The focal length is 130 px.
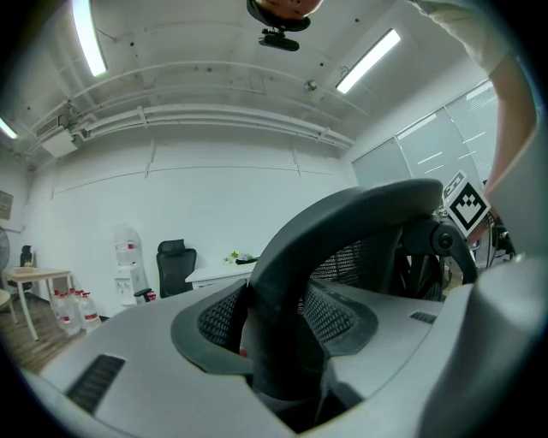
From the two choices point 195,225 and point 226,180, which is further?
point 226,180

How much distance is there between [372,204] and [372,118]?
3722 mm

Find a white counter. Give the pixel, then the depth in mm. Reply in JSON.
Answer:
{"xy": [217, 270], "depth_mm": 1261}

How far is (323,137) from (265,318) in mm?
3049

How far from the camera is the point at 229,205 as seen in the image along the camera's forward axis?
1.820 meters

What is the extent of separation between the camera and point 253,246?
5.938 feet

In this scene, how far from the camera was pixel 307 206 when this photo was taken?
234.5 cm

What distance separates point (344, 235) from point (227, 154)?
7.773 feet

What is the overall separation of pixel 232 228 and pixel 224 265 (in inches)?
20.27

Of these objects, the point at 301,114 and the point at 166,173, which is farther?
the point at 301,114

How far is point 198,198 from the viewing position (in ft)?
5.501

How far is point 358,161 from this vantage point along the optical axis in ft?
8.744

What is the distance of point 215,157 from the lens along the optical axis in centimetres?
191.1

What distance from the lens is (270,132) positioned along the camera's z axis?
249.1 cm

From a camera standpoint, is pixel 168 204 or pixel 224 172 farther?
pixel 224 172

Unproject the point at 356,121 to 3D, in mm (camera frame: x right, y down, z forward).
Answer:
(2010, -2370, 2471)

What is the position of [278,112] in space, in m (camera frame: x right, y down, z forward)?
(0.075, -2.338, 2.425)

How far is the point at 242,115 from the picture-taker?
5.519ft
